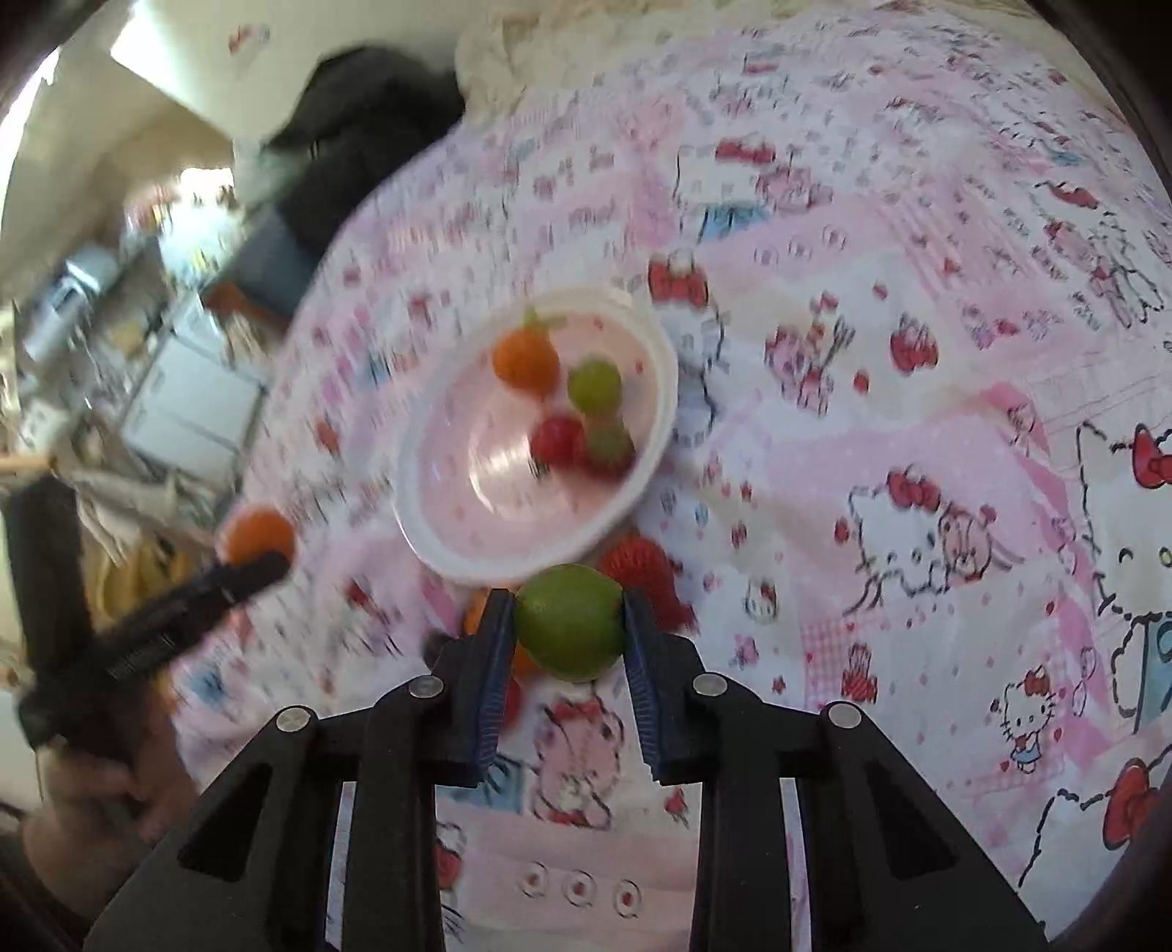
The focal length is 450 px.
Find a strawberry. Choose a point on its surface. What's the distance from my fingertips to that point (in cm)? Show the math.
Where the fingertips would meet: pixel (571, 611), depth ≈ 12.9 cm
Strawberry: pixel (604, 447), depth ≈ 21.7 cm
Ahead = object depth − fingertip depth = 21.7 − 12.9 = 8.8 cm
Right of the fingertips ≈ 1.7 cm
Down from the fingertips ≈ -5.5 cm
Distance = √(ahead² + right² + down²) = √(8.8² + 1.7² + (-5.5)²) = 10.5 cm
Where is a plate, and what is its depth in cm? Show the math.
Position in the image: (474, 510)
Edges: (417, 555), (654, 317)
Span in pixels = √((654 − 417)² + (555 − 317)²) = 336 px
True span ≈ 19.4 cm
Distance from the camera = focal length × true span ÷ span in pixels = 450 × 19.4 ÷ 336 = 26.0 cm
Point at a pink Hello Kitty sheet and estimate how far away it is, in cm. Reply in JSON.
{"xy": [901, 255], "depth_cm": 16.7}
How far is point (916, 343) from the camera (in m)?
0.159
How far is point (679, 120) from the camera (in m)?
0.320
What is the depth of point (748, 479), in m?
0.182
